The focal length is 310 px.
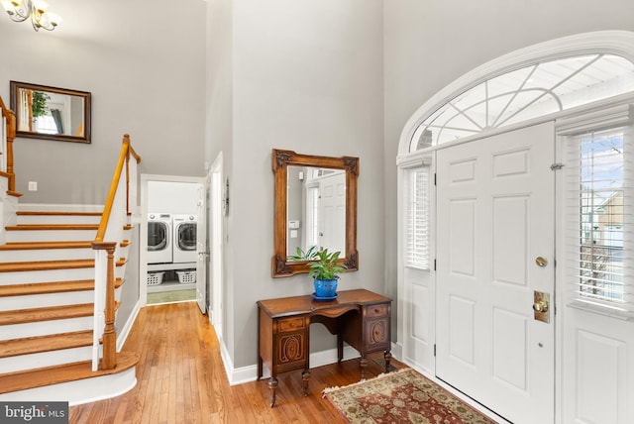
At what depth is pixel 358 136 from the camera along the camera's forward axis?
11.1ft

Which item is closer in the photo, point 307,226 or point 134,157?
point 307,226

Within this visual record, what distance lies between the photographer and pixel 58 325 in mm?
2709

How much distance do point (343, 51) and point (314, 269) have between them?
2.30m

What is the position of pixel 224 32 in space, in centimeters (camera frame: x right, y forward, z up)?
(-98, 332, 190)

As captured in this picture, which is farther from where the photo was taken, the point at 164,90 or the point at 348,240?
the point at 164,90

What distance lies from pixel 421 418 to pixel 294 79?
3068mm

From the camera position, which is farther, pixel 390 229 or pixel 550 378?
pixel 390 229

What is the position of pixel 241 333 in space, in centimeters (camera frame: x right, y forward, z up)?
(-68, 280, -108)

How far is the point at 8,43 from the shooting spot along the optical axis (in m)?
4.29

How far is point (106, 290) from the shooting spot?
8.45 feet

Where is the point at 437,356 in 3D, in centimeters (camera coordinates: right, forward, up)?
(108, 281, -129)

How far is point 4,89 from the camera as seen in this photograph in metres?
4.26

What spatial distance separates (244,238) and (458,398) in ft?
7.30

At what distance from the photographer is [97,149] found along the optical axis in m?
4.67

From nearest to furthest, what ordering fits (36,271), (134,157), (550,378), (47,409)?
(550,378), (47,409), (36,271), (134,157)

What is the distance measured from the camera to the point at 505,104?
7.64 ft

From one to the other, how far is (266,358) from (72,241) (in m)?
2.82

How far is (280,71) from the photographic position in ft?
9.89

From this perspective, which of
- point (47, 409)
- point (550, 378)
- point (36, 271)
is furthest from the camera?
point (36, 271)

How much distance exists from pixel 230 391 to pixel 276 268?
1.09 m

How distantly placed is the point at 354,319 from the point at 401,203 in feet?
4.09

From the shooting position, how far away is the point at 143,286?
5.00m
